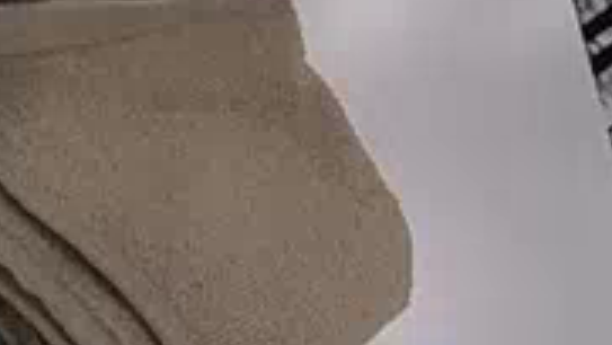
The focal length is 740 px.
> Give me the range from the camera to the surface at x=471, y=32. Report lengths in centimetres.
Around 59.0 centimetres
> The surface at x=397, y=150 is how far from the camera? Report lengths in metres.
Around 0.430 metres
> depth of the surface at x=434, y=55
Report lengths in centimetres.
Around 52.4 centimetres
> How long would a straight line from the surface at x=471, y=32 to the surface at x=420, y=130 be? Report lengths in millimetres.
Around 167 millimetres
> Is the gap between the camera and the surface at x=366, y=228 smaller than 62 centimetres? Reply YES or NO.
YES
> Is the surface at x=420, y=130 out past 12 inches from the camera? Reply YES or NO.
YES
